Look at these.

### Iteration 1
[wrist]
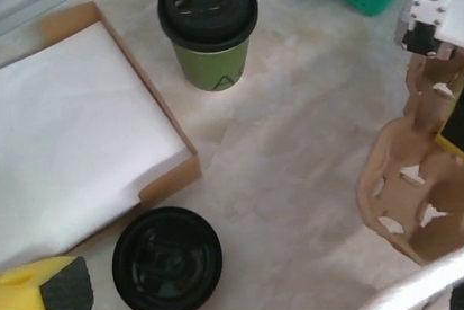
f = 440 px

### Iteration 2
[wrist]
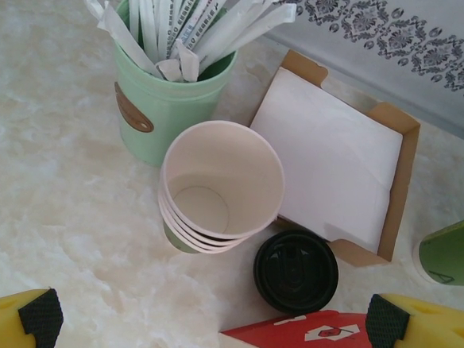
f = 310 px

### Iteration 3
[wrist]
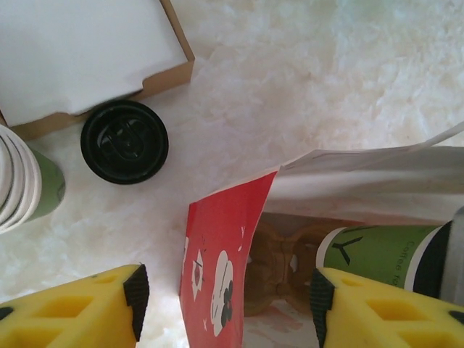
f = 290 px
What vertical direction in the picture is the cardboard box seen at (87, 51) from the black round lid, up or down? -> up
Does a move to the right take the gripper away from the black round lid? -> yes
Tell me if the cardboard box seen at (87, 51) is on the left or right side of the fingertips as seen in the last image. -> left
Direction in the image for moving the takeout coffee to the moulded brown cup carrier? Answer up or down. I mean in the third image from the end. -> down
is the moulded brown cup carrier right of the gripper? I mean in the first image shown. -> yes
